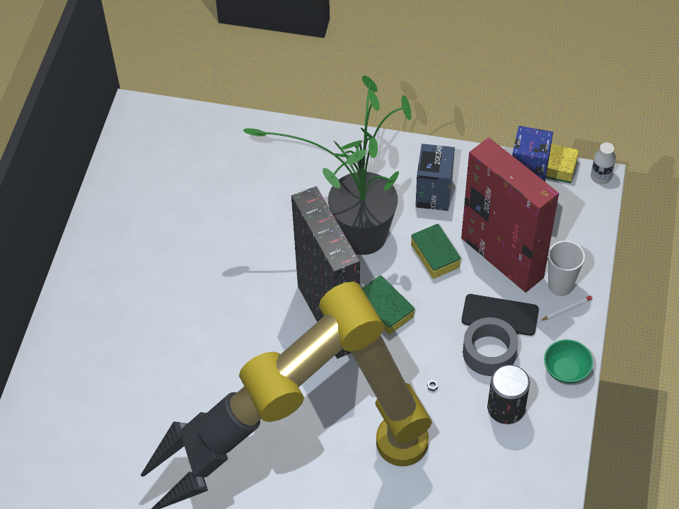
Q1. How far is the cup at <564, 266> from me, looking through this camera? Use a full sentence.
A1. Relative to the camera, the cup at <564, 266> sits at a depth of 3.03 metres.

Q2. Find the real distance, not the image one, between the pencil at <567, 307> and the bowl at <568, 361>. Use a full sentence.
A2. In the real scene, the pencil at <567, 307> and the bowl at <568, 361> are separated by 0.12 metres, point to point.

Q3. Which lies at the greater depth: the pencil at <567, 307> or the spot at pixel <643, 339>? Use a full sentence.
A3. In this photo, of the pencil at <567, 307> and the spot at pixel <643, 339>, the more distant one is the spot at pixel <643, 339>.

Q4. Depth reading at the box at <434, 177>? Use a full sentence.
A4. The box at <434, 177> is at a depth of 3.07 metres.

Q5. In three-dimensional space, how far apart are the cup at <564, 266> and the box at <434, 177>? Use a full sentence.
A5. The direct distance between the cup at <564, 266> and the box at <434, 177> works out to 0.32 metres.

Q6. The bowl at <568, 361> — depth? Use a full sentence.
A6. The bowl at <568, 361> is at a depth of 2.94 metres.

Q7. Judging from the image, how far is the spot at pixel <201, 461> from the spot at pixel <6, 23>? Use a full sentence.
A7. The spot at pixel <201, 461> and the spot at pixel <6, 23> are 2.53 metres apart.

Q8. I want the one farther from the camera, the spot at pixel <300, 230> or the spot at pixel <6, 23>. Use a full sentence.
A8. Looking at the spot at pixel <300, 230> and the spot at pixel <6, 23>, the one further back is the spot at pixel <6, 23>.

